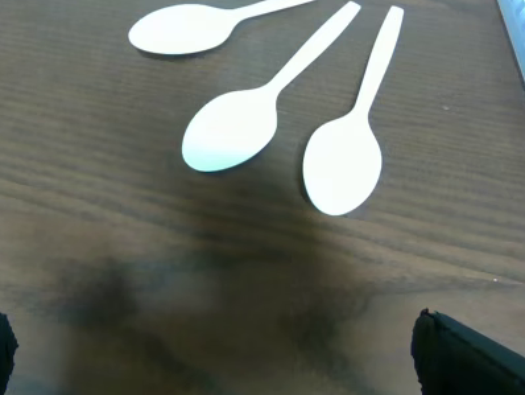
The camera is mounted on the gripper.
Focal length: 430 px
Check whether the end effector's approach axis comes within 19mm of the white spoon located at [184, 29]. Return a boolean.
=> false
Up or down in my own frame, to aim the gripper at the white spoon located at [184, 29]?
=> up
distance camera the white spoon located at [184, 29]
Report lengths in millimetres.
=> about 247mm
